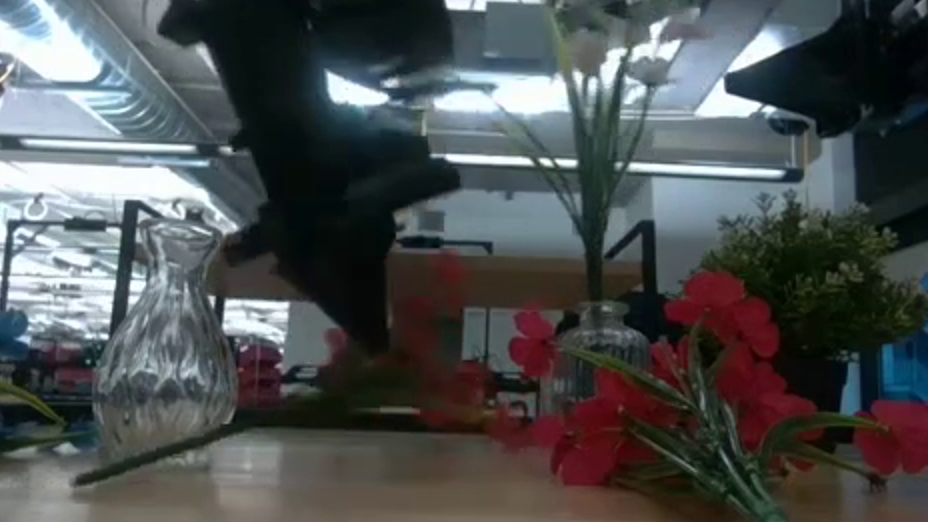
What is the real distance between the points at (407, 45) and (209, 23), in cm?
10.4
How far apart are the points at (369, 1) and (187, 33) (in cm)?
10.3
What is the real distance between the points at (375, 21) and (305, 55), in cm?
4.3
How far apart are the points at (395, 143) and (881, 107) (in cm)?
30.5
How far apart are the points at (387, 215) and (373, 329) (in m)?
0.104
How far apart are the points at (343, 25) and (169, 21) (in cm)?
9.3
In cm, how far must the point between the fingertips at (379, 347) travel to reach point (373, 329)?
1.6
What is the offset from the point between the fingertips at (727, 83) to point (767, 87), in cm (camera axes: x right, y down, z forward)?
1.9, 0.8, -1.4
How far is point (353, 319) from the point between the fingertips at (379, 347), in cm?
2.9
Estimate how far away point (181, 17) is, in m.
0.346
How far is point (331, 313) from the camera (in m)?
0.397
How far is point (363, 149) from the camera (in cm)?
37.6
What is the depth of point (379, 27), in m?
0.347
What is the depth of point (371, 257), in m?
0.388
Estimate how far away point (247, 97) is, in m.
0.349
